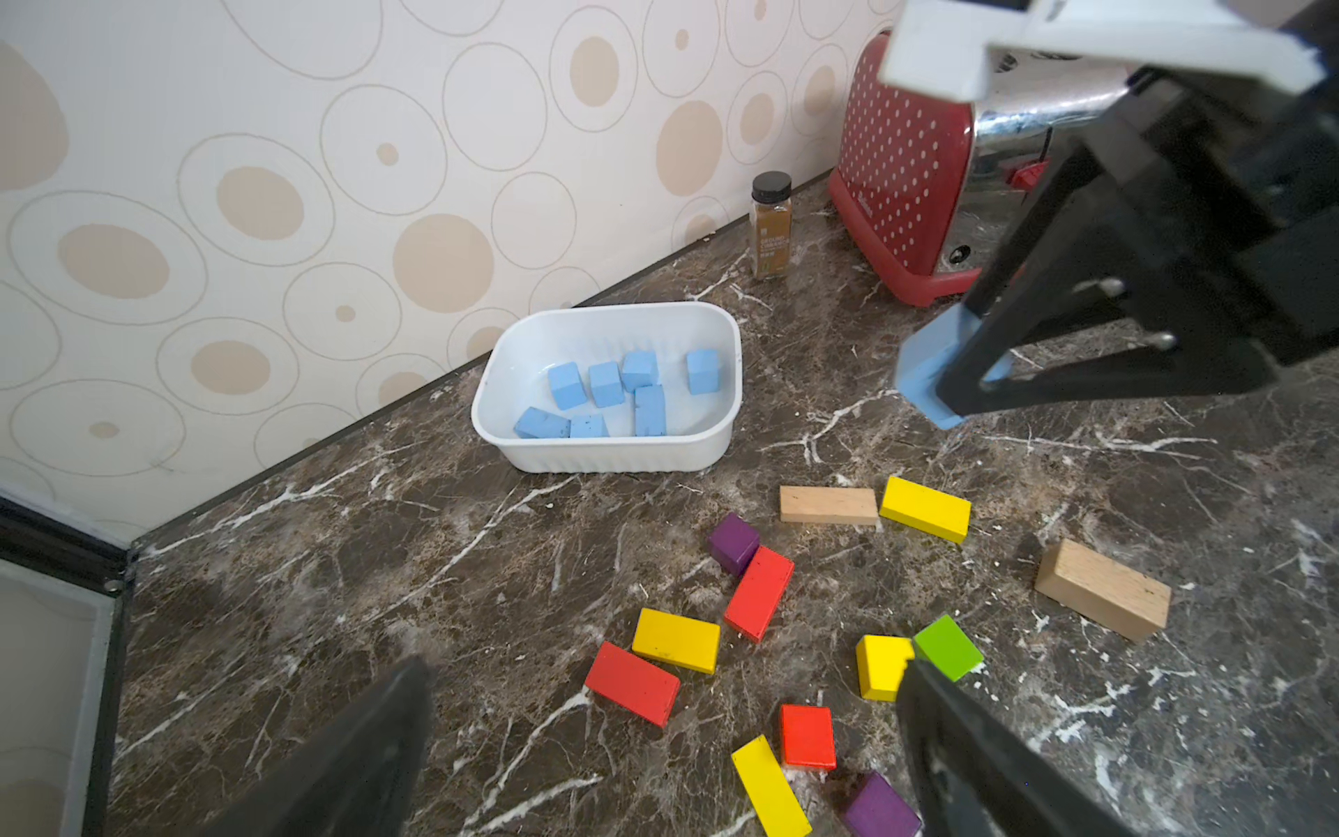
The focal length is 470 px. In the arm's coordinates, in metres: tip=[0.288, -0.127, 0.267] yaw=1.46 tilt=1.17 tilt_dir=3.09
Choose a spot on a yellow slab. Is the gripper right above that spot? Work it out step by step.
Yellow slab: pixel (681, 640)
Going straight down, the gripper lands at: (725, 786)
Offset right in the picture ≈ -0.025 m
Offset up in the picture ≈ 0.078 m
Picture right, in the arm's axes = (cos(yaw), sin(yaw)) = (cos(1.46), sin(1.46)) = (0.111, 0.994)
Picture up, in the arm's axes = (-sin(yaw), cos(yaw)) = (-0.994, 0.111)
Move = offset right * picture right + offset up * picture up = -0.025 * (0.111, 0.994) + 0.078 * (-0.994, 0.111) = (-0.080, -0.016) m
Target = tip + move = (0.288, -0.127) + (-0.080, -0.016) = (0.208, -0.143) m
Distance to move = sqrt((-0.080)^2 + (-0.016)^2) = 0.082 m
Lined up (within 0.02 m)? 0.082 >= 0.02, so no
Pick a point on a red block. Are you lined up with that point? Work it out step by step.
Red block: pixel (625, 678)
Going straight down, the gripper lands at: (725, 786)
Offset right in the picture ≈ -0.064 m
Offset up in the picture ≈ 0.056 m
Picture right, in the arm's axes = (cos(yaw), sin(yaw)) = (cos(1.46), sin(1.46)) = (0.111, 0.994)
Picture up, in the arm's axes = (-sin(yaw), cos(yaw)) = (-0.994, 0.111)
Move = offset right * picture right + offset up * picture up = -0.064 * (0.111, 0.994) + 0.056 * (-0.994, 0.111) = (-0.063, -0.057) m
Target = tip + move = (0.288, -0.127) + (-0.063, -0.057) = (0.225, -0.184) m
Distance to move = sqrt((-0.063)^2 + (-0.057)^2) = 0.085 m
Lined up (within 0.02 m)? 0.085 >= 0.02, so no
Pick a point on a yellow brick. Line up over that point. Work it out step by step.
Yellow brick: pixel (918, 507)
Going straight down, the gripper lands at: (725, 786)
Offset right in the picture ≈ 0.166 m
Offset up in the picture ≈ 0.163 m
Picture right, in the arm's axes = (cos(yaw), sin(yaw)) = (cos(1.46), sin(1.46)) = (0.111, 0.994)
Picture up, in the arm's axes = (-sin(yaw), cos(yaw)) = (-0.994, 0.111)
Move = offset right * picture right + offset up * picture up = 0.166 * (0.111, 0.994) + 0.163 * (-0.994, 0.111) = (-0.144, 0.183) m
Target = tip + move = (0.288, -0.127) + (-0.144, 0.183) = (0.144, 0.056) m
Distance to move = sqrt((-0.144)^2 + 0.183^2) = 0.233 m
Lined up before moving (within 0.02 m)? 0.233 >= 0.02, so no
